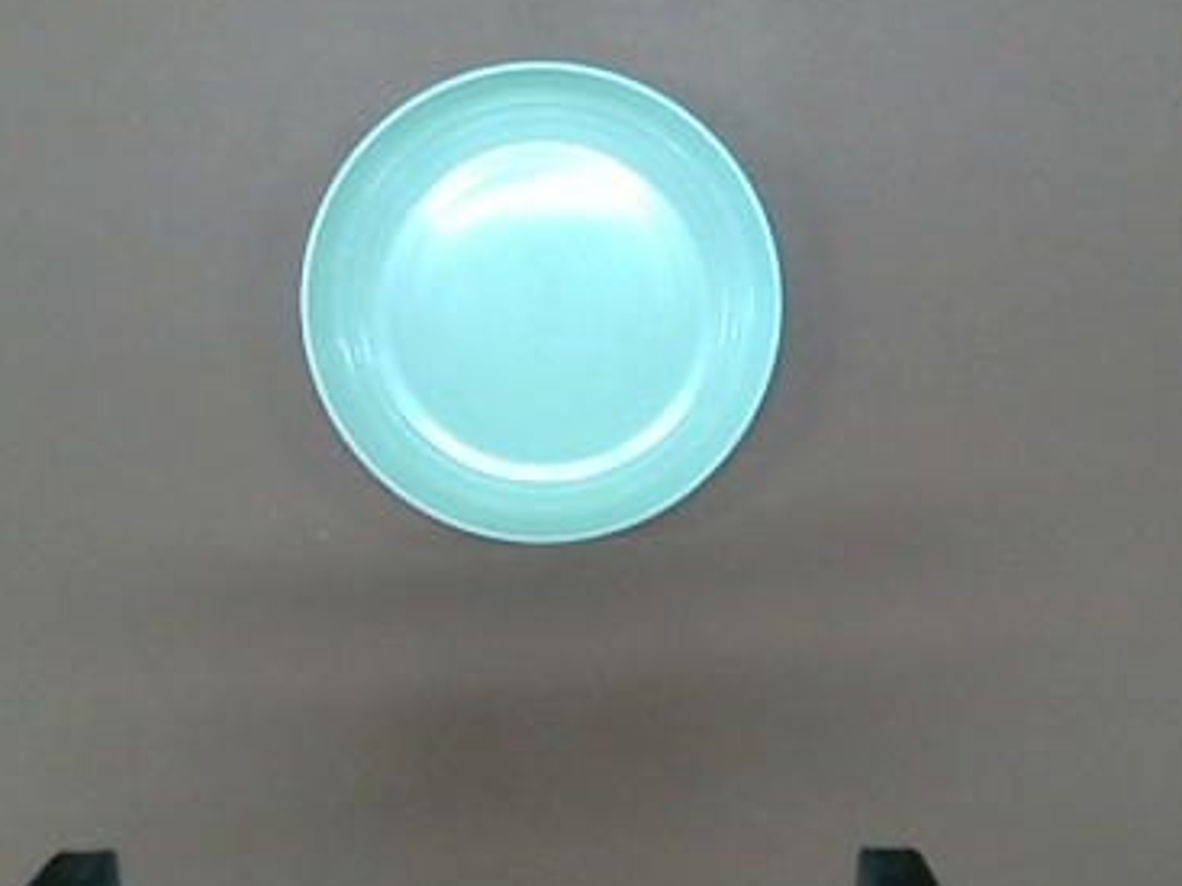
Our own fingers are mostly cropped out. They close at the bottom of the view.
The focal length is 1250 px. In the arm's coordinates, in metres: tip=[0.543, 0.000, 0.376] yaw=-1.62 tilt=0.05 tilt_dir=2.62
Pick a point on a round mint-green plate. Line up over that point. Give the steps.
Round mint-green plate: at (539, 301)
Going straight down, the gripper lands at: (566, 435)
Gap right in the image ≈ -0.010 m
Gap up in the image ≈ 0.058 m
Image right, in the arm's axes = (cos(yaw), sin(yaw)) = (cos(-1.62), sin(-1.62)) = (-0.049, -0.999)
Image up, in the arm's axes = (-sin(yaw), cos(yaw)) = (0.999, -0.049)
Move = gap right × image right + gap up × image up = -0.010 × (-0.049, -0.999) + 0.058 × (0.999, -0.049) = (0.058, 0.007) m
New position = tip + move = (0.543, 0.000) + (0.058, 0.007) = (0.601, 0.007) m
Distance to move = √(0.058² + 0.007²) = 0.058 m
Lined up already (within 0.02 m)? 0.058 ≥ 0.02, so no
